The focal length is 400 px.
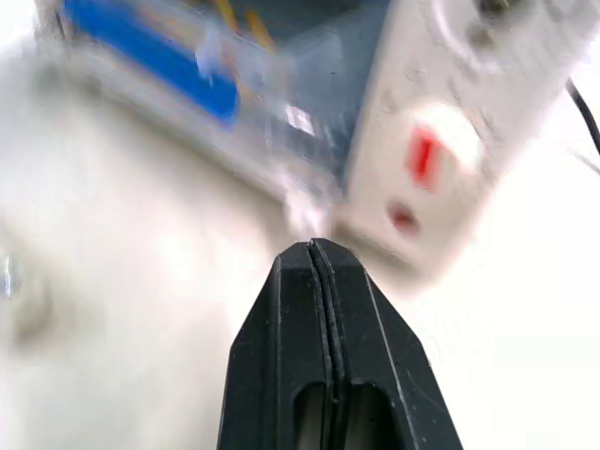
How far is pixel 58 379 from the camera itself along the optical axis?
0.162m

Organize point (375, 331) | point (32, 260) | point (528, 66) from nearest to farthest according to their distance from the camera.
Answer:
1. point (375, 331)
2. point (528, 66)
3. point (32, 260)

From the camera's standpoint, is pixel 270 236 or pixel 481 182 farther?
pixel 270 236

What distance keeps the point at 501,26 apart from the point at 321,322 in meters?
0.118

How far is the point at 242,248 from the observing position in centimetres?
21.6

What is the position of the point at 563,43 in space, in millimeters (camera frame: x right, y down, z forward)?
(81, -56, 122)

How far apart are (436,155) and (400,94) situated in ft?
0.095

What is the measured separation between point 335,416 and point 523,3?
0.130 metres

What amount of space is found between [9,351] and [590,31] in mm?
244

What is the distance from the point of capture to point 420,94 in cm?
15.7

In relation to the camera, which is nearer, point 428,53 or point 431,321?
point 428,53

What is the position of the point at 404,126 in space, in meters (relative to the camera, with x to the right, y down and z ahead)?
(0.044, -0.041, 0.168)

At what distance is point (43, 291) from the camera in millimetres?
182

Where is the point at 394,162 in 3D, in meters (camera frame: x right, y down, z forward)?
(0.043, -0.028, 0.181)

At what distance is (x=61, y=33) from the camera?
0.263 metres

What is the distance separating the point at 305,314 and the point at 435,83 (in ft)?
0.393

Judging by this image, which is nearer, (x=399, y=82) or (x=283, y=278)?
(x=283, y=278)

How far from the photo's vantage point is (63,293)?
0.183 m

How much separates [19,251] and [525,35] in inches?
9.13

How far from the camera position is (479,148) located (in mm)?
151

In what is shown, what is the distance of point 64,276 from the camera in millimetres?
188

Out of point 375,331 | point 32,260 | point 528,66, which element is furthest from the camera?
point 32,260

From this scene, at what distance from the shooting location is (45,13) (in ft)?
0.841
